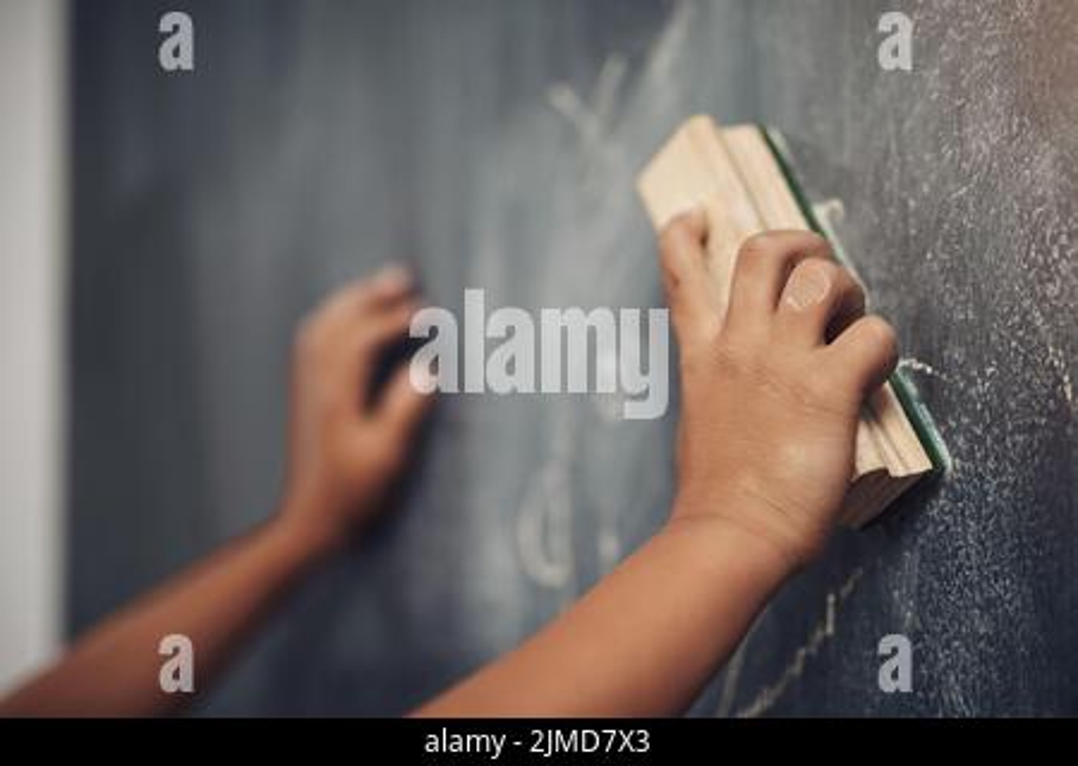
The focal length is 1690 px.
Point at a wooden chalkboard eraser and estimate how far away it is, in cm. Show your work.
Position in the image: (777, 204)
Endpoints: (686, 123), (906, 487)
Span in pixels = √((906 - 686)² + (487 - 123)²) = 425 px
True span ≈ 12.5 cm
Distance = focal length × true span / span in pixels = 1690 × 12.5 / 425 = 49.7 cm
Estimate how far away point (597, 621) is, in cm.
45.6
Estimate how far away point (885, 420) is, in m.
0.460
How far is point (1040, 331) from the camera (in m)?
0.439
